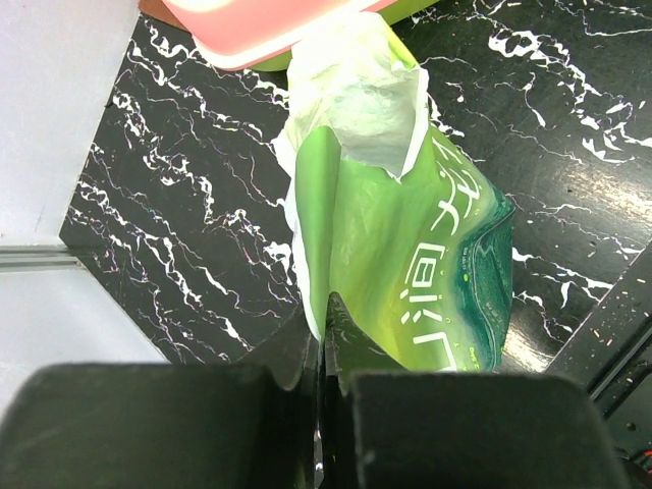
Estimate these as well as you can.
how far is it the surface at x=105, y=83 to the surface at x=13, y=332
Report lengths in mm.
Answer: roughly 390 millimeters
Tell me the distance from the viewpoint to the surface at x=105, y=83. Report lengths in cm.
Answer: Maybe 61.6 centimeters.
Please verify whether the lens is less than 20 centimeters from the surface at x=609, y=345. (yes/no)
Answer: No
